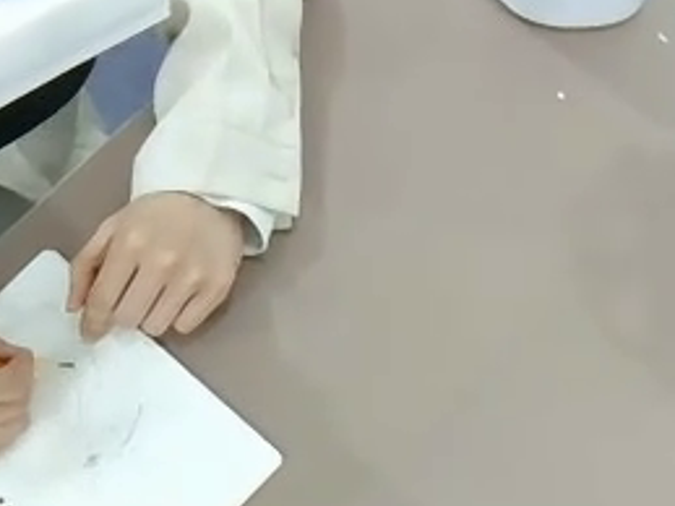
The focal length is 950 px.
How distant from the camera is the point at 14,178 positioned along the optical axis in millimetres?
650

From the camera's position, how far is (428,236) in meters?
0.603

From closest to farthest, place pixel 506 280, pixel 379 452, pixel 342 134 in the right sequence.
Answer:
pixel 379 452 → pixel 506 280 → pixel 342 134

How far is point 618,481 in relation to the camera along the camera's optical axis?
537mm

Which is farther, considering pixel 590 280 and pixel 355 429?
pixel 590 280

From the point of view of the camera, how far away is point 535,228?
0.608 meters

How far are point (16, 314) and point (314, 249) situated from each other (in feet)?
0.633

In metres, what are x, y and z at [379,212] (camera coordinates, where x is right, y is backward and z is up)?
(0.027, -0.610, 0.026)

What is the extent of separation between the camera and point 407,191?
0.617 meters

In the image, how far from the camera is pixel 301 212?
0.609 metres

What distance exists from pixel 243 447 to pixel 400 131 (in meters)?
0.240

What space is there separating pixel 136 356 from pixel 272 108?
0.177m

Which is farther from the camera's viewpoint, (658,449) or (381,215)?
(381,215)

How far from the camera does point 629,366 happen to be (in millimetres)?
569

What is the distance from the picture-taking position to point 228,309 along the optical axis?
578mm

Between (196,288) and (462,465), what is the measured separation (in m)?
0.186

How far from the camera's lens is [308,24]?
678 millimetres

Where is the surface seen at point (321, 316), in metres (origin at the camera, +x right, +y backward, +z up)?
(-0.009, -0.577, -0.039)

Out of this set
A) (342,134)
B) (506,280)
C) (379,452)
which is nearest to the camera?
(379,452)

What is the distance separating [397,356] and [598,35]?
11.83 inches

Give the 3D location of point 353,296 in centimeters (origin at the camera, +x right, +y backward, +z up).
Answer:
(1.0, -58.3, -2.6)

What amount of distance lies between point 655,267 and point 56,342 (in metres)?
0.388

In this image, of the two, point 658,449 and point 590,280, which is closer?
point 658,449
